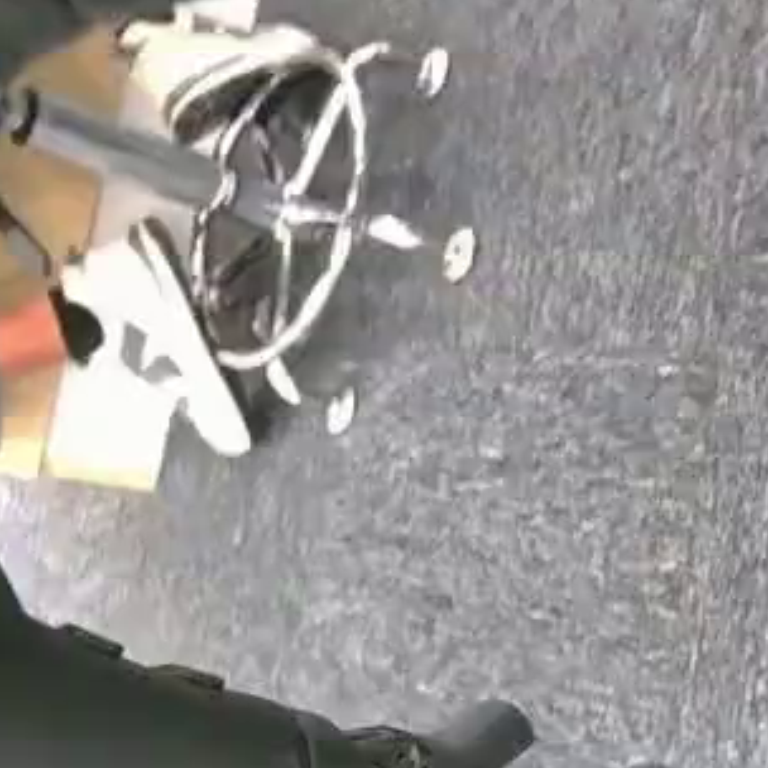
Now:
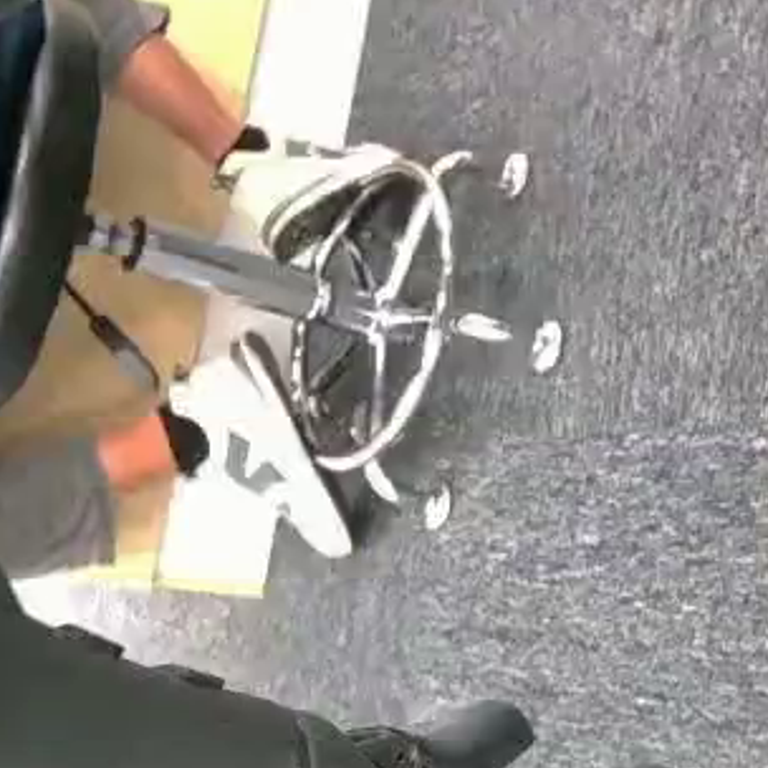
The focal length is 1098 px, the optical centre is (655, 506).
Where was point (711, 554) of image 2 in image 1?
[612, 476]
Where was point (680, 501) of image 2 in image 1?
[585, 421]
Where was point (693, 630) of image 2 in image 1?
[591, 549]
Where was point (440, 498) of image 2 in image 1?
[344, 402]
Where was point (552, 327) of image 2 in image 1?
[465, 235]
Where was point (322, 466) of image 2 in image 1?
[222, 362]
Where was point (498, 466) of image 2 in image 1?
[404, 373]
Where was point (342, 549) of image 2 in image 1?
[240, 448]
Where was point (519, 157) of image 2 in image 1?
[438, 55]
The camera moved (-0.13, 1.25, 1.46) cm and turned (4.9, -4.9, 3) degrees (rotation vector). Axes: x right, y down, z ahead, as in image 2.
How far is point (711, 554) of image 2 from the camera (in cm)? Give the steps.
In image 1: (612, 476)
Lens distortion: small
With the camera's turn undone = (612, 476) rotated by (-4.9, 4.9, -3) degrees = (707, 570)
Parallax in y = 570 - 554 = 16 px
Pixels from centre = 570 - 506 = 64 px
Depth = (focal length * move down - pixels from centre * move ahead) / parallax = (1098 * 1.25 - 64 * 1.46) / 16 = (1372.5 - 93.44) / 16 = 1279.06 / 16 = 79.9 cm
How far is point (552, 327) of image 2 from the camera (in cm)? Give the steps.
In image 1: (465, 235)
Lens distortion: small
With the camera's turn undone = (465, 235) rotated by (-4.9, 4.9, -3) degrees = (552, 343)
Parallax in y = 343 - 327 = 16 px
Pixels from centre = 343 - 506 = -163 px
Depth = (focal length * move down - pixels from centre * move ahead) / parallax = (1098 * 1.25 - (-163) * 1.46) / 16 = (1372.5 - (-237.98)) / 16 = 1610.48 / 16 = 100.7 cm
